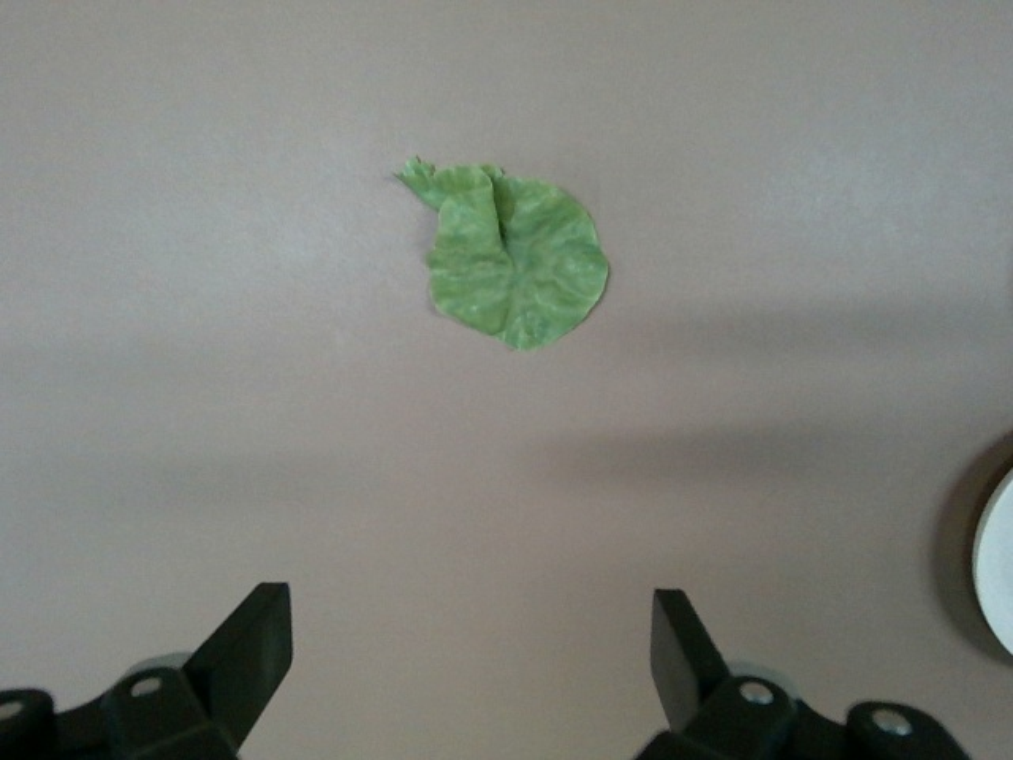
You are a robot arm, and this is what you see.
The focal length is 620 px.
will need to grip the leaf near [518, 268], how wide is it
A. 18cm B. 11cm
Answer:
B
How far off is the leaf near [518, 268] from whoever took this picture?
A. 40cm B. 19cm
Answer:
A
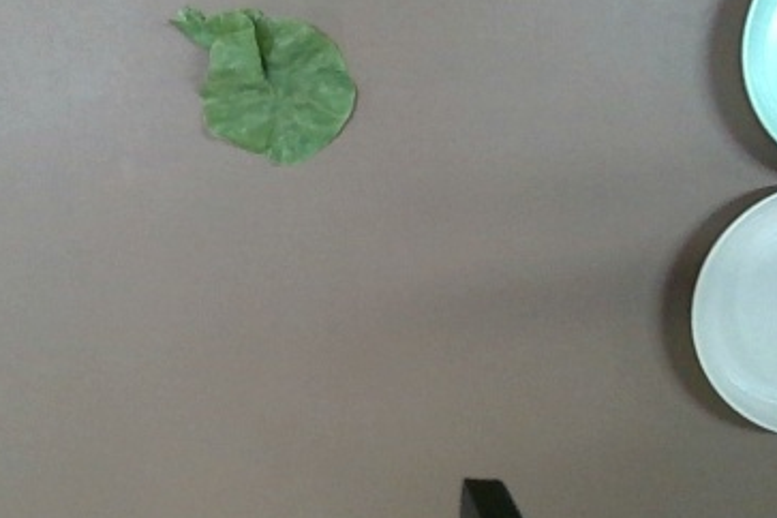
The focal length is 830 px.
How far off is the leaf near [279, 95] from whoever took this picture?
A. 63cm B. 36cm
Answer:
A
